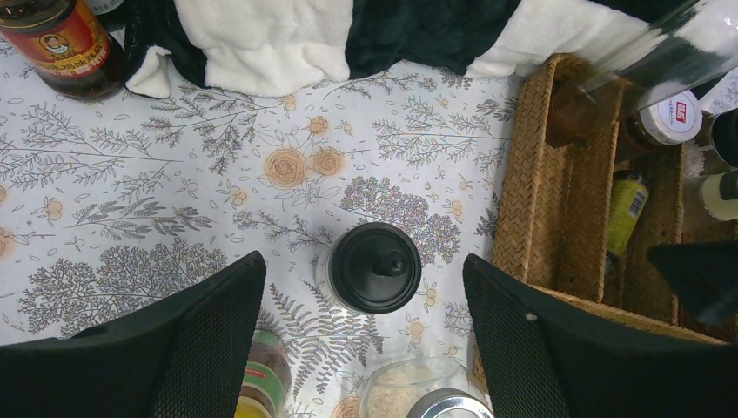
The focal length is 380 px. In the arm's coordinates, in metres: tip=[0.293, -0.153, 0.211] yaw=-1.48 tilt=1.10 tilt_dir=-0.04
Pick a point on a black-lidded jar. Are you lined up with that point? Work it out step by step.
Black-lidded jar: pixel (367, 269)
Where the gripper would land, going straight down: (327, 274)
Gap right in the image ~ 0.023 m
Gap up in the image ~ 0.003 m
Image right, in the arm's axes = (cos(yaw), sin(yaw)) = (cos(-1.48), sin(-1.48)) = (0.091, -0.996)
Image up, in the arm's axes = (-sin(yaw), cos(yaw)) = (0.996, 0.091)
Move = gap right * image right + gap up * image up = 0.023 * (0.091, -0.996) + 0.003 * (0.996, 0.091) = (0.005, -0.023) m
Goal = tip + move = (0.293, -0.153) + (0.005, -0.023) = (0.298, -0.176) m
Distance to move = sqrt(0.005**2 + (-0.023)**2) = 0.024 m
Lined up (within 0.02 m)? 0.024 >= 0.02, so no
